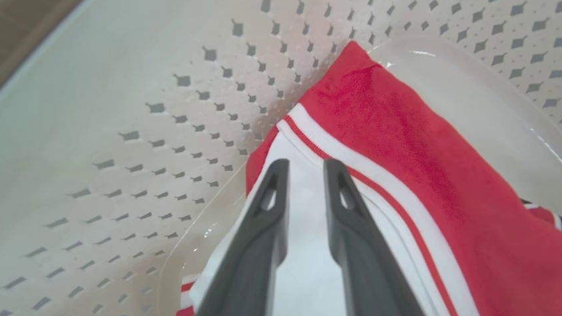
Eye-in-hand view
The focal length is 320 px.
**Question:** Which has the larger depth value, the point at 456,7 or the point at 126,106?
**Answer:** The point at 456,7.

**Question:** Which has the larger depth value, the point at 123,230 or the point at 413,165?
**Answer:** The point at 123,230.

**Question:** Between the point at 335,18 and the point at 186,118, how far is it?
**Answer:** 86 mm.

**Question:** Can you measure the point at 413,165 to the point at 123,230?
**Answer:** 140 mm.

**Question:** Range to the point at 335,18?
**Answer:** 154 mm.

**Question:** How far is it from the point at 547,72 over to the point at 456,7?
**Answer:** 57 mm.

